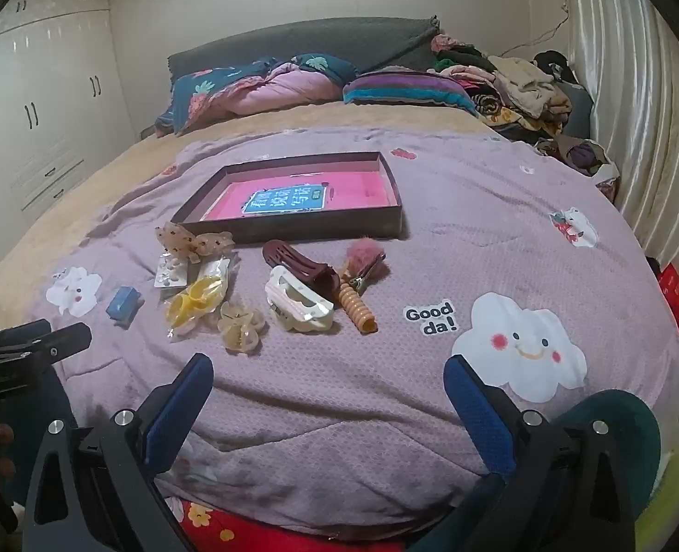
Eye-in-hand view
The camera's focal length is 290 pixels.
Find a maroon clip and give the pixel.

298,262

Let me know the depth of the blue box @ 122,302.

~0.257m

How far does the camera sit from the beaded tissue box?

The camera can't see the beaded tissue box from here.

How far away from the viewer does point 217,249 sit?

~0.300m

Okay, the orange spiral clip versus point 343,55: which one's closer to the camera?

the orange spiral clip

